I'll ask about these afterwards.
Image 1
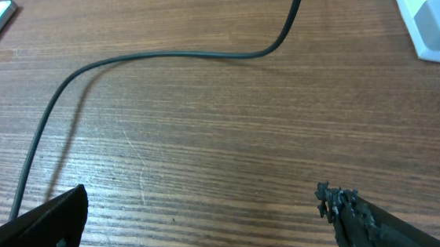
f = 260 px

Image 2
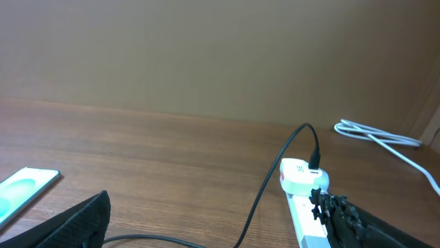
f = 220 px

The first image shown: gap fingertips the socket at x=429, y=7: 176 millimeters
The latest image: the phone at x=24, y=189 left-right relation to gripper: left
